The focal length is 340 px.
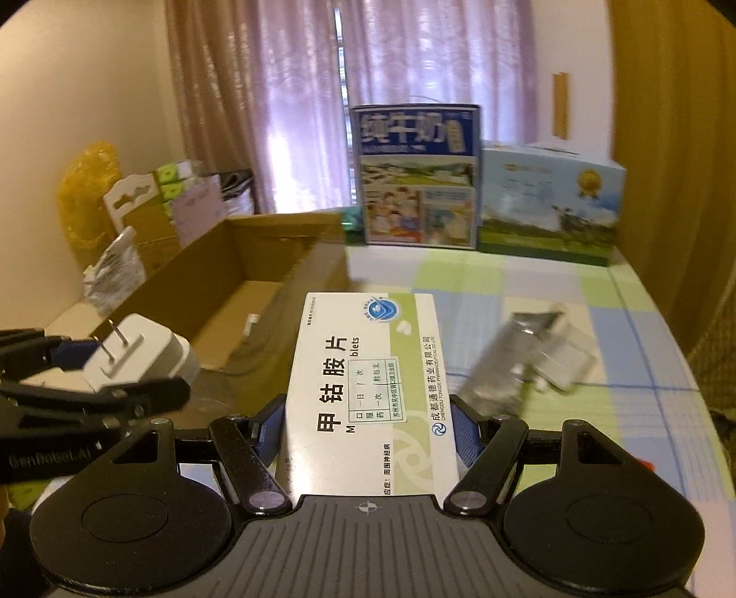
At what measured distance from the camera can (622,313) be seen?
0.444 metres

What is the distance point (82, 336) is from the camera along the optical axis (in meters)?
1.014

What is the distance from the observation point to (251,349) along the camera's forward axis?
0.283 metres

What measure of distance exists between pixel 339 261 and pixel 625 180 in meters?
0.654

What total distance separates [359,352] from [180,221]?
1.212m

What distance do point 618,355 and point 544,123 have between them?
1.076 metres

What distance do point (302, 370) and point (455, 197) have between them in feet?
1.775

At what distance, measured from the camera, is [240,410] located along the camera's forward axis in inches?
10.54

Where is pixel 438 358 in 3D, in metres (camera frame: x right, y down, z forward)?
(0.030, 0.017, 0.142)

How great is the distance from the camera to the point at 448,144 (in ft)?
1.736

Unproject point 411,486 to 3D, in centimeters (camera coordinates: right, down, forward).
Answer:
(1.5, 5.6, 10.5)

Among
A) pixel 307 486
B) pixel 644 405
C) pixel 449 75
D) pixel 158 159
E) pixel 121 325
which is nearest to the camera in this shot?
pixel 307 486

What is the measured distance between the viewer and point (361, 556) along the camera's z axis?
0.145ft

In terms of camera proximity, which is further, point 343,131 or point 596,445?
point 343,131

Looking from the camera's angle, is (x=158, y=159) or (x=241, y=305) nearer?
(x=241, y=305)

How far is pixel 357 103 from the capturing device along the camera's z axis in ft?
4.382

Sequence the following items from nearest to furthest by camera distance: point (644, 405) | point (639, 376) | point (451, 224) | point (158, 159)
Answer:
point (644, 405)
point (639, 376)
point (451, 224)
point (158, 159)

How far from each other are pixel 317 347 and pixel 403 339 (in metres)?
0.038

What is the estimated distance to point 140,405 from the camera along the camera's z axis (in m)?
0.126

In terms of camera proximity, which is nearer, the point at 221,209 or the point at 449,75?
the point at 449,75

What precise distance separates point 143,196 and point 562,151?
5.291 ft

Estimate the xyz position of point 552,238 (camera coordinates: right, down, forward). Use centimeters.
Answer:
(34.7, -14.9, 56.6)

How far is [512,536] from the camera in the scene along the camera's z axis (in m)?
0.045
